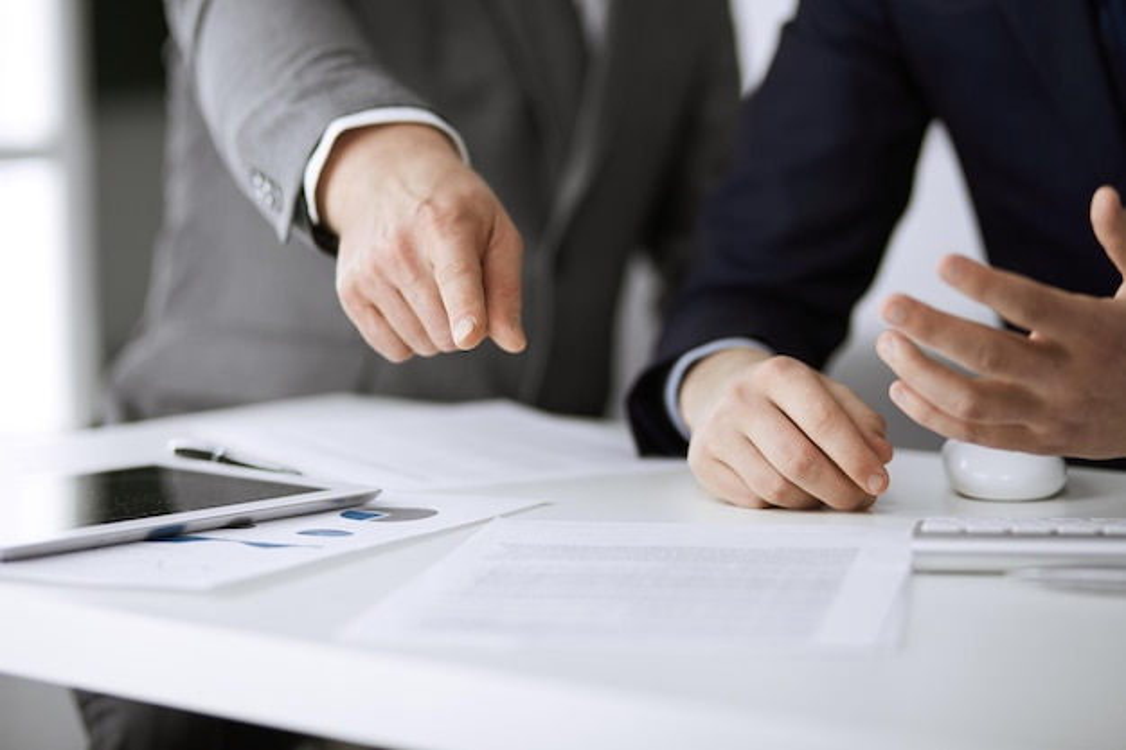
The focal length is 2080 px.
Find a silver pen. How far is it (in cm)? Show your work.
Position in the image: (223, 455)
Opposite edges: (168, 443), (299, 472)
Apparent size = √((299 − 168)² + (472 − 443)²) = 134 px
True size ≈ 7.5 cm
Distance from the camera = focal length × true size / apparent size = 2080 × 7.5 / 134 = 116.4 cm
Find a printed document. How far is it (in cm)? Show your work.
Position in the image: (652, 589)
Opposite edges: (344, 632), (905, 578)
Apparent size = √((905 − 344)² + (632 − 578)²) = 564 px
True size ≈ 23.6 cm
Distance from the camera = focal length × true size / apparent size = 2080 × 23.6 / 564 = 87.0 cm
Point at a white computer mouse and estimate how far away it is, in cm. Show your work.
Position in the image: (1002, 472)
Opposite edges: (943, 464), (1065, 481)
Apparent size = √((1065 − 943)² + (481 − 464)²) = 123 px
True size ≈ 6.3 cm
Distance from the camera = focal length × true size / apparent size = 2080 × 6.3 / 123 = 106.5 cm
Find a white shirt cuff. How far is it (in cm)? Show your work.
Position in the image: (364, 123)
Opposite edges: (306, 168), (434, 114)
Apparent size = √((434 − 306)² + (168 − 114)²) = 139 px
True size ≈ 8.0 cm
Distance from the camera = focal length × true size / apparent size = 2080 × 8.0 / 139 = 119.7 cm
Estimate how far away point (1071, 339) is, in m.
0.907
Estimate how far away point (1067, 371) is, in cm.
90.9
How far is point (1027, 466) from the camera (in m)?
1.058
